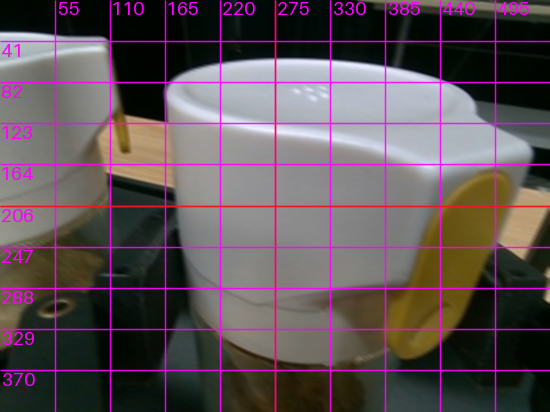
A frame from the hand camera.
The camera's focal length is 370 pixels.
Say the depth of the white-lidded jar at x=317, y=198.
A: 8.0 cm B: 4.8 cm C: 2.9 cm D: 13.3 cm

B

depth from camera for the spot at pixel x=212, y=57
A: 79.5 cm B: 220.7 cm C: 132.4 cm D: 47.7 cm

C

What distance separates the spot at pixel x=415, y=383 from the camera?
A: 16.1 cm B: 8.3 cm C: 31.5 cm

A

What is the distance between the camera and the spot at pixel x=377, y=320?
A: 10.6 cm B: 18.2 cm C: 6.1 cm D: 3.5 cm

C

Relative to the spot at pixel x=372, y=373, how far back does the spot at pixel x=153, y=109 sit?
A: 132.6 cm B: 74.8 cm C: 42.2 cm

A

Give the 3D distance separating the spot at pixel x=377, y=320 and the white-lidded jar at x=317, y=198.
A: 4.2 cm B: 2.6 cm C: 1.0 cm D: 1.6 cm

B

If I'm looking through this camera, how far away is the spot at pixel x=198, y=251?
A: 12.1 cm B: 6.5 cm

B

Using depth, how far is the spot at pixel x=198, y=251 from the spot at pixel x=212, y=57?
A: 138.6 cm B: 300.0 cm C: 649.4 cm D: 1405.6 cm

A

